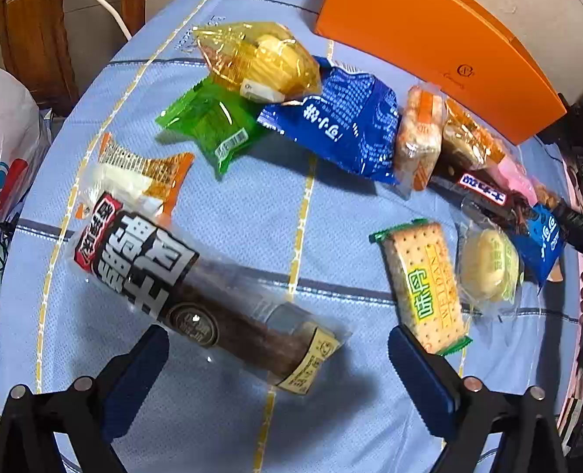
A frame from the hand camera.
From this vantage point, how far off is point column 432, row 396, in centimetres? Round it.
7
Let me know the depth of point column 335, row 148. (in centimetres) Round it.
15
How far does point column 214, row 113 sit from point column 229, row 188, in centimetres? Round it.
5
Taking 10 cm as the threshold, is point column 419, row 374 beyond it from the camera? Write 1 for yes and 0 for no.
0
